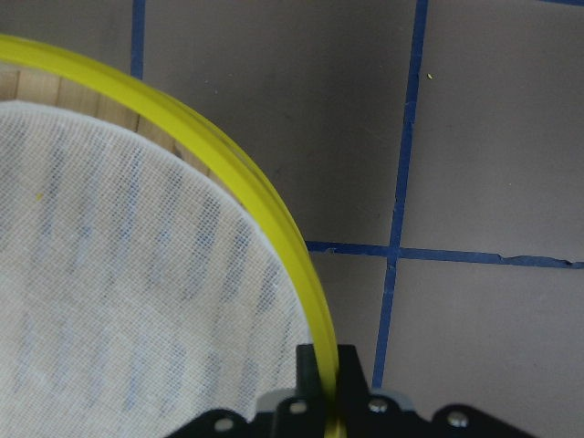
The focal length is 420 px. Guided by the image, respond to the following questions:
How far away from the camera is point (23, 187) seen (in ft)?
0.49

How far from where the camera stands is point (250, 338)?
0.16 m

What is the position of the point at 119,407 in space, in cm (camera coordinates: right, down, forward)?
(-6.9, 7.4, 16.7)

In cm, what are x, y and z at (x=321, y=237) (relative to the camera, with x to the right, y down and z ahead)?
(2.5, 1.7, 38.6)

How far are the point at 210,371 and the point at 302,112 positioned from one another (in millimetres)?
256

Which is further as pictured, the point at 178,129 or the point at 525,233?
the point at 525,233

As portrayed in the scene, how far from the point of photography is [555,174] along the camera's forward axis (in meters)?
0.39

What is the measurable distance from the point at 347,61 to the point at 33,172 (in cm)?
28.1

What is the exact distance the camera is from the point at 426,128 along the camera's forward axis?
0.38m

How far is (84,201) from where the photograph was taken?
6.00 inches

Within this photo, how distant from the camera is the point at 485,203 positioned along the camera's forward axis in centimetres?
39.1

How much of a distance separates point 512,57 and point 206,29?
10.43 inches

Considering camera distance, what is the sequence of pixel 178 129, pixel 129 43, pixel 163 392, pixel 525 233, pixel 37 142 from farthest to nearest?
pixel 525 233 → pixel 129 43 → pixel 163 392 → pixel 37 142 → pixel 178 129

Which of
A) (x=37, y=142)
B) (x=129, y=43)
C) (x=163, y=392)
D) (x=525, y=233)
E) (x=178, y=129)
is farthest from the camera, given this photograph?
(x=525, y=233)

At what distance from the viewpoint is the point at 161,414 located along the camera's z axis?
6.60 inches

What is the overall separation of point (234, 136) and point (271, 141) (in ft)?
0.11

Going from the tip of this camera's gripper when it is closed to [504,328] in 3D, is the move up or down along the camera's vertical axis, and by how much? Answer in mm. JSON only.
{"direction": "down", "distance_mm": 49}

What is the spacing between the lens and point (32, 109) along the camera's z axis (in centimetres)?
14.0

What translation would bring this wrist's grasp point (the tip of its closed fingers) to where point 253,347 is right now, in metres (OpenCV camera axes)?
(-0.027, -0.008, 0.003)

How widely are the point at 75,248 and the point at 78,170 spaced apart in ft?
0.10

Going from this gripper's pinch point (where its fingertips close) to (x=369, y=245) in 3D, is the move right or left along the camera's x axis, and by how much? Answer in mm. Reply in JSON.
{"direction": "right", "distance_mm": 57}

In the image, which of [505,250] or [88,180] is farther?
[505,250]

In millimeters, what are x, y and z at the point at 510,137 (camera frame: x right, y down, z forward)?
(195, -74, 382)

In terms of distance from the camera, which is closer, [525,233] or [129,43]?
[129,43]

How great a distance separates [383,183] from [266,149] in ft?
0.36

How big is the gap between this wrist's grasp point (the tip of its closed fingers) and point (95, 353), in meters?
0.09

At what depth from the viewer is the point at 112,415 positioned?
0.548ft
